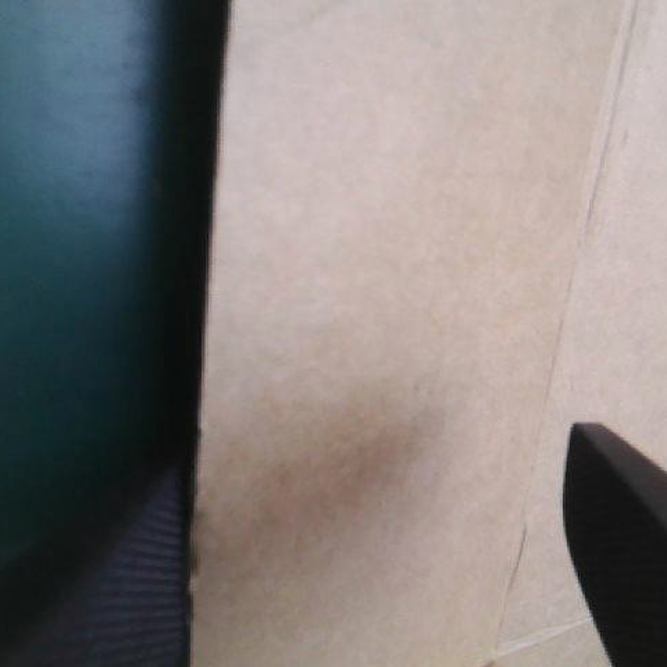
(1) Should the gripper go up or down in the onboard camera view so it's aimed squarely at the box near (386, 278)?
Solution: Up, in its own frame.
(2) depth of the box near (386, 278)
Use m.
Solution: 0.120m, roughly.
